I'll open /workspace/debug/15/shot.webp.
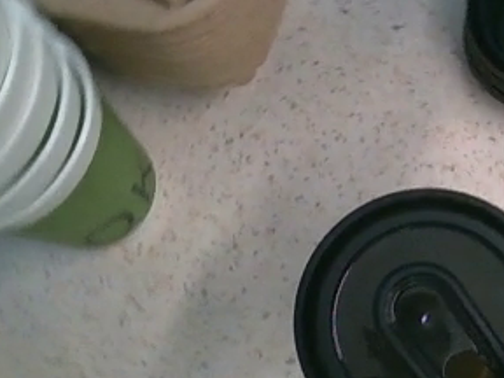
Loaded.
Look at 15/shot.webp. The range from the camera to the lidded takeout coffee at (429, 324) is 0.21 metres.
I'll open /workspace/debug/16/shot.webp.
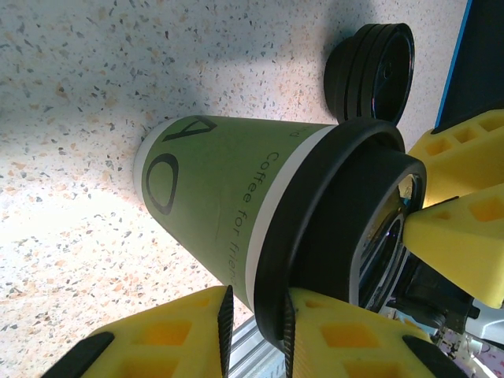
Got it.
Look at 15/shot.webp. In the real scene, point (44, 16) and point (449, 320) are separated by 0.21 metres, point to point.
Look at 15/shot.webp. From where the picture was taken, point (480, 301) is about 0.21 metres away.
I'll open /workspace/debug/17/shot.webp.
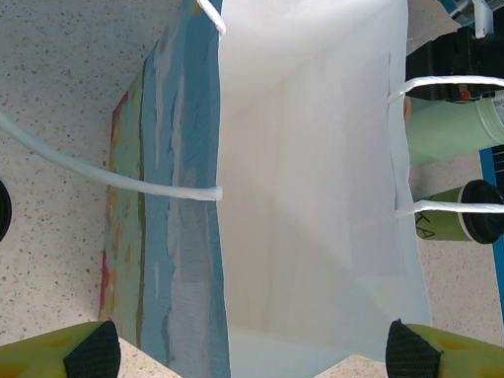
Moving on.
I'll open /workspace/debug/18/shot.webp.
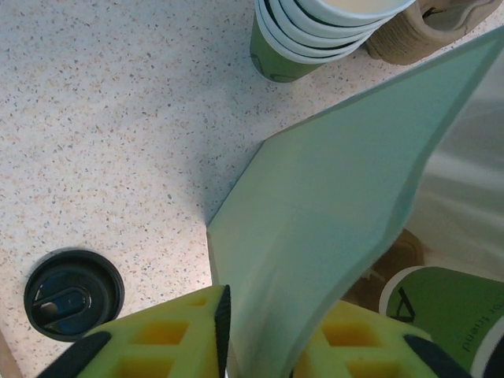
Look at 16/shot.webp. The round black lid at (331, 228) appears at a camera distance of 0.08 metres.
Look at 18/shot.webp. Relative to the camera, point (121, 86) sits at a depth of 0.30 metres.
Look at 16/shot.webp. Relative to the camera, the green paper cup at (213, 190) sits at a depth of 0.10 metres.
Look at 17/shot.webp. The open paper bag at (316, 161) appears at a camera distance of 0.27 metres.
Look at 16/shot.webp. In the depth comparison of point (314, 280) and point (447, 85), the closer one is point (314, 280).
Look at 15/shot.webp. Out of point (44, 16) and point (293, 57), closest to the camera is point (44, 16).
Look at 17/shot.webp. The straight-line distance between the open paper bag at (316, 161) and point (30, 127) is 0.27 metres.
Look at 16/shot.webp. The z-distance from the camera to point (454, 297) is 0.35 metres.
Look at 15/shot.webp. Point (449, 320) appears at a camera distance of 0.21 metres.
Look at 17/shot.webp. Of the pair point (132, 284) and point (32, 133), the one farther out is point (32, 133).
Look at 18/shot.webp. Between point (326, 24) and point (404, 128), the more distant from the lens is point (326, 24).
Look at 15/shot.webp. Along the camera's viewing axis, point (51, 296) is 0.38 metres out.
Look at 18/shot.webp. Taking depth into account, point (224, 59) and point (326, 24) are 0.16 metres apart.
